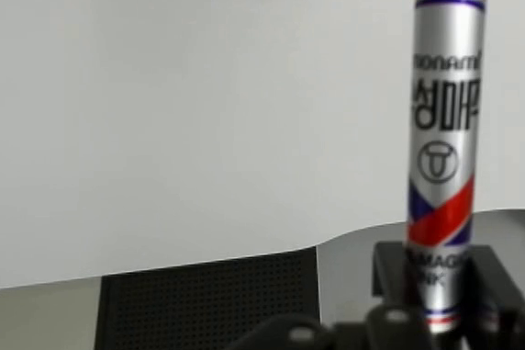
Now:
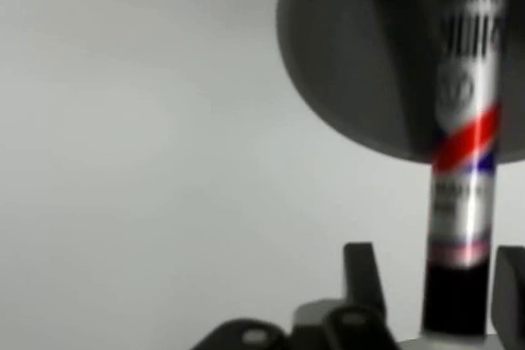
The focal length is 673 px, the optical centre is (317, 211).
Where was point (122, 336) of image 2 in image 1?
[61, 253]
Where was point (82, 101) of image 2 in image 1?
out of view
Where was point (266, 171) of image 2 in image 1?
[190, 42]
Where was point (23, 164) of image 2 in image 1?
out of view
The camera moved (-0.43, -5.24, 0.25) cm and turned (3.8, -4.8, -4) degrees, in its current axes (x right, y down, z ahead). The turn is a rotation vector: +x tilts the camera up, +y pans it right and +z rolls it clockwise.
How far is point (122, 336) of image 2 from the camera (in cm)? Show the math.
Match in image 1: (61, 253)
Lens distortion: small
Without the rotation = (61, 253) rotated by (-3.8, 4.8, 4) degrees = (119, 281)
Shift in y = 281 - 336 = -55 px
Pixels from centre = 281 - 211 = 70 px
Depth = (focal length * move down - pixels from centre * move ahead) / shift = (673 * (-5.24) - 70 * 0.25) / (-55) = (-3526.52 - 17.5) / (-55) = -3544.02 / (-55) = 64.4 cm
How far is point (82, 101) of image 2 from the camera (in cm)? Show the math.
Match in image 1: out of view, so can't triangulate
Depth by eye: about 35.5 cm
